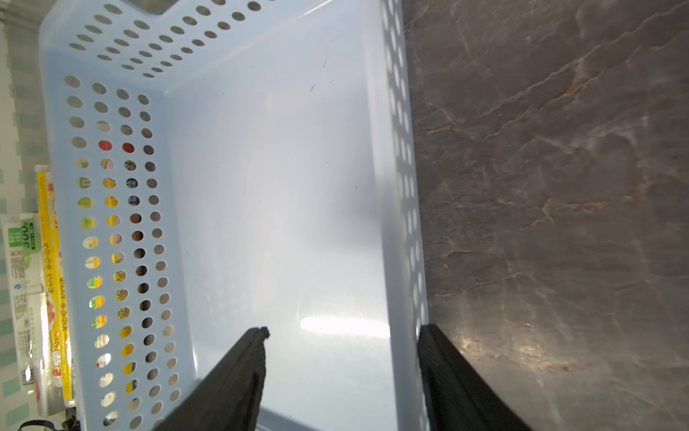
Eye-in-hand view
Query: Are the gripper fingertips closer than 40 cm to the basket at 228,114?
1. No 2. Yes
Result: 2
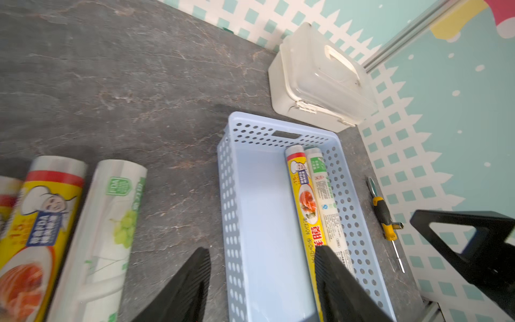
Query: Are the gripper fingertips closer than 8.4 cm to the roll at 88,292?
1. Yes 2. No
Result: 2
